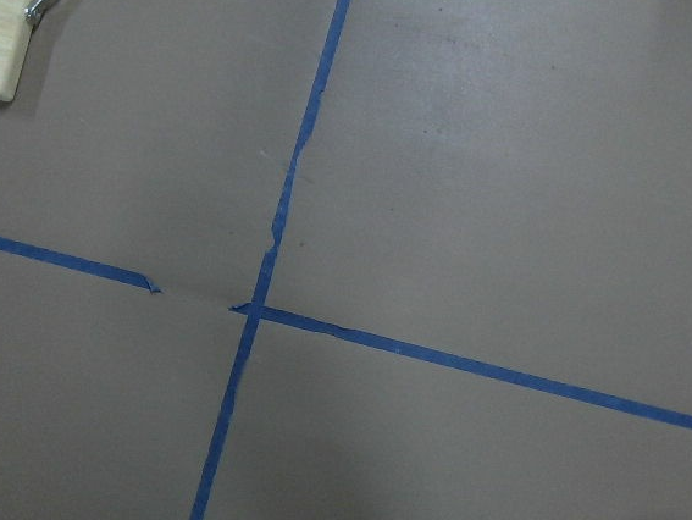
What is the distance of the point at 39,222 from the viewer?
0.431m

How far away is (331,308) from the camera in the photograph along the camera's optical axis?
429 mm

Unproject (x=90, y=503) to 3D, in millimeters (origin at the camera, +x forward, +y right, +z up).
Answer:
(419, -188, -179)

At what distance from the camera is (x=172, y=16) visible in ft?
1.448

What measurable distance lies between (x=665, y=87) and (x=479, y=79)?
0.149m

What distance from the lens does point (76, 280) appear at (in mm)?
429

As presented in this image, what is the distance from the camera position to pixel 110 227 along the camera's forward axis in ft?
1.416

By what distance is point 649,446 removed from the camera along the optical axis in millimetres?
424

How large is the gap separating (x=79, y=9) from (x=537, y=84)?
0.363m

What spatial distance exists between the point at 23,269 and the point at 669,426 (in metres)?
0.503

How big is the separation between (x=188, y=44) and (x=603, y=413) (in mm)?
427

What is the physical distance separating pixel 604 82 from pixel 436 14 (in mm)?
144

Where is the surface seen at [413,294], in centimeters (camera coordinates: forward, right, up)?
(43.0, 5.1, -2.7)

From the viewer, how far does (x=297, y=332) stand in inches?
16.84

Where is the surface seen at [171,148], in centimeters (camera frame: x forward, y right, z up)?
(43.5, -13.4, 8.6)

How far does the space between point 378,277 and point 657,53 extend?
0.935 ft

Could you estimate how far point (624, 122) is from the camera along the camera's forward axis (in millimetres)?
439

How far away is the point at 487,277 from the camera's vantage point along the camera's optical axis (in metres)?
0.431
